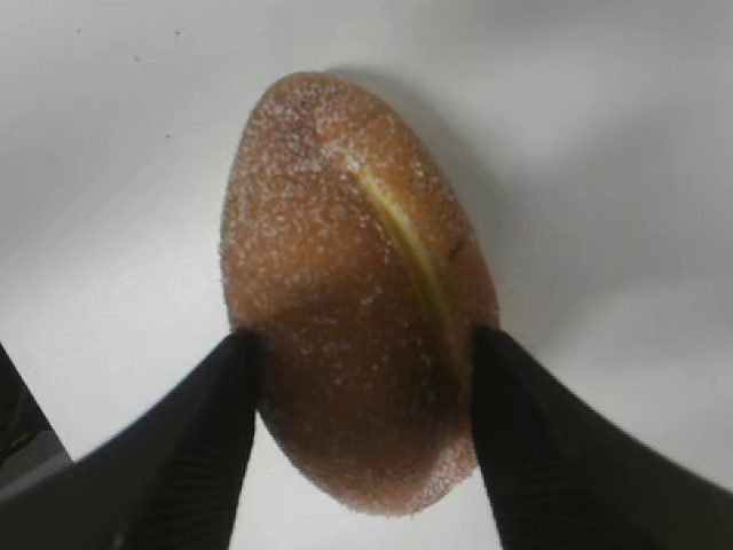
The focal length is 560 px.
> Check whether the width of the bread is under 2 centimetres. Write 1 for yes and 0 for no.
0
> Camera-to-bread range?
About 11.1 centimetres.
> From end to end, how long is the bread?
About 10.1 centimetres.
